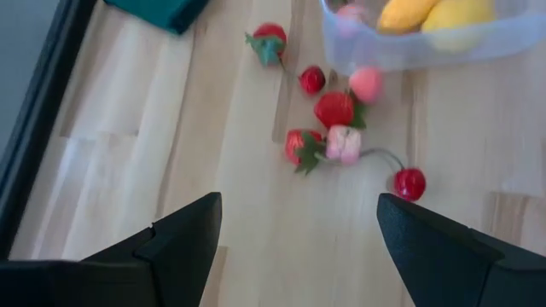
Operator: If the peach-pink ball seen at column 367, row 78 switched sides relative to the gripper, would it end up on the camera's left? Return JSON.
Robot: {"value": "yes"}
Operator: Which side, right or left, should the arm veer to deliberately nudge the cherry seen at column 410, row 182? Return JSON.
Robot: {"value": "right"}
